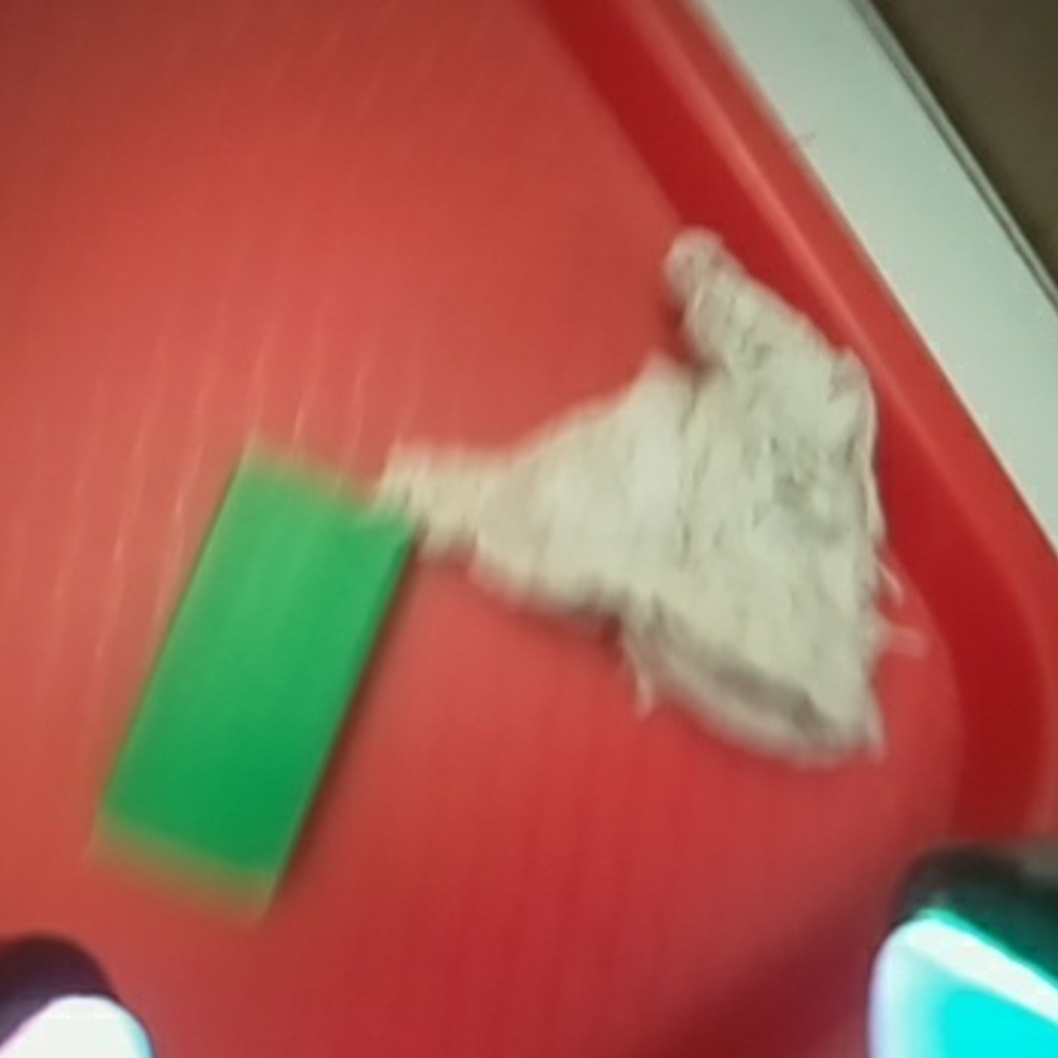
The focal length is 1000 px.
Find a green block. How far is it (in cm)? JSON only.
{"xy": [246, 705], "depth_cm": 15.6}
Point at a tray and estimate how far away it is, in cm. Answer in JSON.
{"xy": [28, 210], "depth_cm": 16.1}
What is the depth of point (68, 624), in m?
0.161
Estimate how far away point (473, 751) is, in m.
0.169
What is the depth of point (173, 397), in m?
0.164
